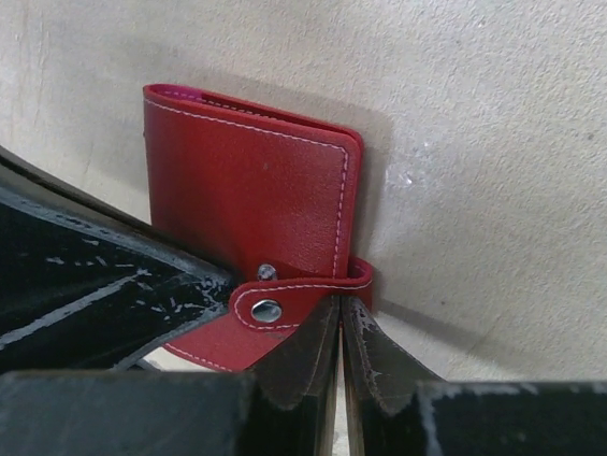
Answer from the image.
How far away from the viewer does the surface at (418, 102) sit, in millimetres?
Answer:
123 millimetres
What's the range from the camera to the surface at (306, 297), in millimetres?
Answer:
147 millimetres
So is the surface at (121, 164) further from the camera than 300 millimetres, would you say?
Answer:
No
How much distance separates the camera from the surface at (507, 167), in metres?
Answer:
0.117 metres
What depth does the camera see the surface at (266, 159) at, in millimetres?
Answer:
136 millimetres
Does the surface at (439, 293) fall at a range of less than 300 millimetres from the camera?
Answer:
Yes
